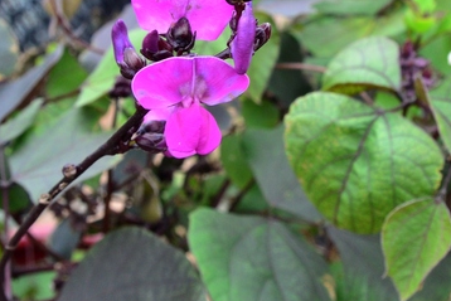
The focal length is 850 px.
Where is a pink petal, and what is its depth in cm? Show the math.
Location: (182, 5)
Opposite edges: (131, 3), (233, 10)
Span in the image = sqrt((233 - 131)^2 + (10 - 3)^2) = 102 px
True span: about 2.1 cm
Depth = focal length * true span / span in the image = 850 * 2.1 / 102 = 17.5 cm
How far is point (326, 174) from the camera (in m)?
0.225
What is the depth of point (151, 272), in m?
0.237
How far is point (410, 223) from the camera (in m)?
0.216
